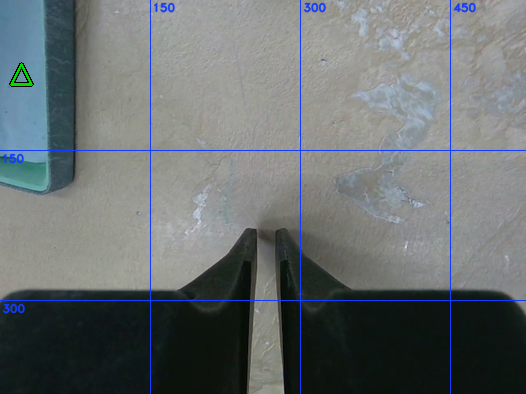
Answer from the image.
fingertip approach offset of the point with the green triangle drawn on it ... 61 millimeters.
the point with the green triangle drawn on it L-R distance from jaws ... 117 millimeters to the left.
